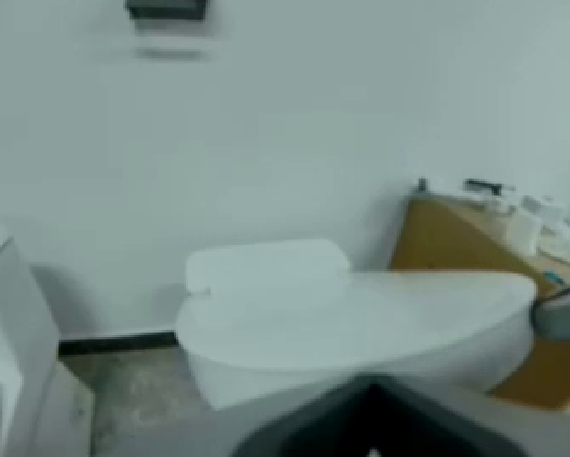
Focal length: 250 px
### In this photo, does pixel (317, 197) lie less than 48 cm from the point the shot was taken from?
no

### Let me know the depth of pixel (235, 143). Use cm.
66.8 cm.

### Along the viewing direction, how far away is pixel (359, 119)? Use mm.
Depth: 690 mm.

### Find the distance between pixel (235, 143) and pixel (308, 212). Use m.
Roughly 0.296 m in a straight line.

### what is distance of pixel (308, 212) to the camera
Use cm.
80.7 cm or so.

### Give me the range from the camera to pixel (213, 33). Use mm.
Depth: 532 mm.

